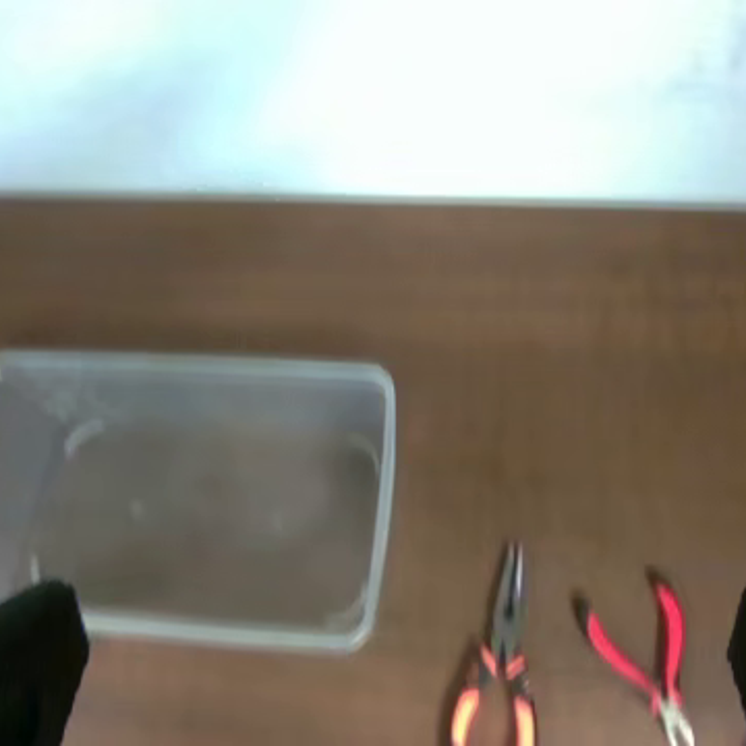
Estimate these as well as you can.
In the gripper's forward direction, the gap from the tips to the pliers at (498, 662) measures 10.8in.
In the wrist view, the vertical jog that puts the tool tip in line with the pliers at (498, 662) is 12.4in down.
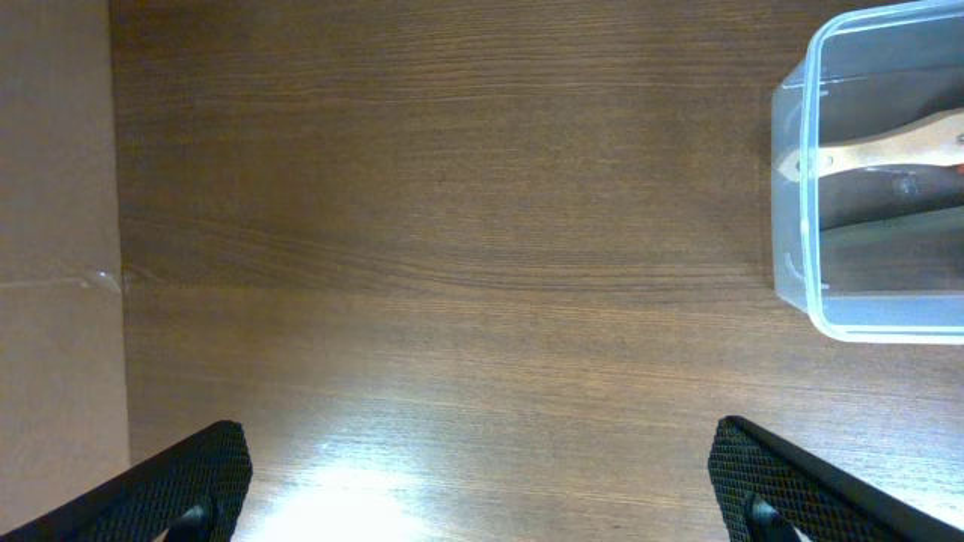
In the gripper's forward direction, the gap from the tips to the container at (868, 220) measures 10.5in.
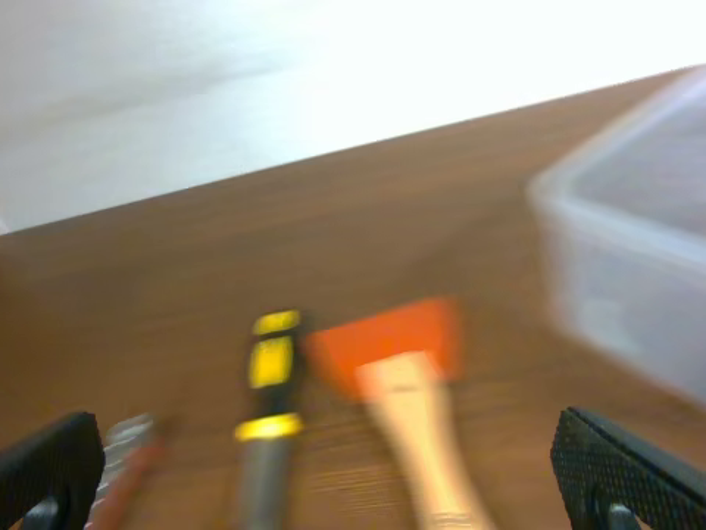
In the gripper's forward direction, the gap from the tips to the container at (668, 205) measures 10.6in.
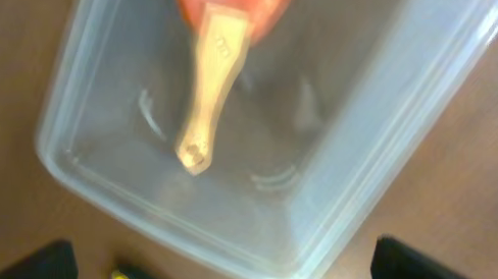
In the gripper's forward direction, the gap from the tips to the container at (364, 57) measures 7.4in.
